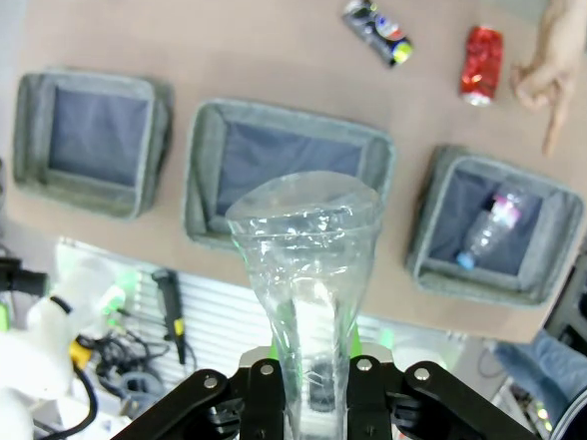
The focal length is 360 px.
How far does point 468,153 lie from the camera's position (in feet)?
1.65

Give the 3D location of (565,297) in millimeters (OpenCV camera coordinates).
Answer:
(1389, 383, 1479)

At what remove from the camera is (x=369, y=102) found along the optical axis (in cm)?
54.3

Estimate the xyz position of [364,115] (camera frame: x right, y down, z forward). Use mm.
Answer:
(110, -163, 549)

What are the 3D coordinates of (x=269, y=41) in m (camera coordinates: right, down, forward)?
(-0.038, -0.277, 0.523)

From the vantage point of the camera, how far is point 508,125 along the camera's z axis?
21.03 inches

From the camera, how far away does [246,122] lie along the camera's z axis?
553 millimetres

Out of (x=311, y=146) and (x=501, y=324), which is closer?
(x=311, y=146)

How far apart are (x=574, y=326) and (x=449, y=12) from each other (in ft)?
5.44

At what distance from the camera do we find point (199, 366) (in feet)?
2.90

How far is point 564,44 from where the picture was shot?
29.7cm

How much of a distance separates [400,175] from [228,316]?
0.51 metres

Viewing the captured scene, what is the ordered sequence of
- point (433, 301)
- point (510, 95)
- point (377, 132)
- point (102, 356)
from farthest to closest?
point (102, 356)
point (433, 301)
point (510, 95)
point (377, 132)

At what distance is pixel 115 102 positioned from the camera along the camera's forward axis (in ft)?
1.82

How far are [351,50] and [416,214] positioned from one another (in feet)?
0.94

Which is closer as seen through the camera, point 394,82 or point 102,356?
point 394,82

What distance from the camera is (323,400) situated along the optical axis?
0.295 ft

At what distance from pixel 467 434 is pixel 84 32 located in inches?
28.79

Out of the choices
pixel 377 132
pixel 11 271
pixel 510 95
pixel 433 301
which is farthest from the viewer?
pixel 433 301

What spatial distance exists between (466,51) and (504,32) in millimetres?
89

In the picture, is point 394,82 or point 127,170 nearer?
point 394,82

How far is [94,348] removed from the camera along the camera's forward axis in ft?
2.89

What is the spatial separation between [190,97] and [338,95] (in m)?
0.24
